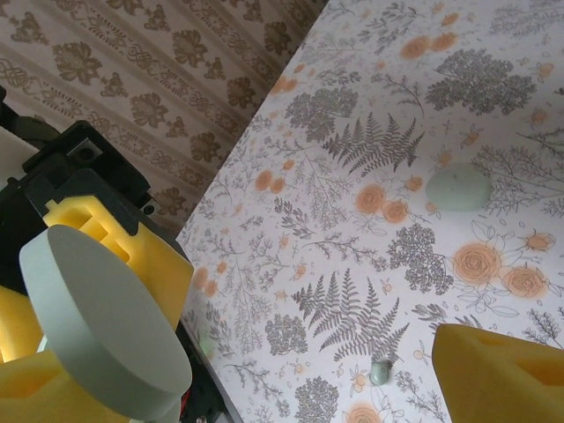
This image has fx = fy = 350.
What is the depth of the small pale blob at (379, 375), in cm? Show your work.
True size ≈ 2.2 cm
Edges: (379, 361), (379, 385)
Size in the image = 385 - 361 = 24 px
Distance from the camera = focal length * true size / size in the image = 350 * 2.2 / 24 = 32.1 cm
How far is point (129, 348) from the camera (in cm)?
7.6
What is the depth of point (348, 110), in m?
0.529
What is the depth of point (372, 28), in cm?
57.2
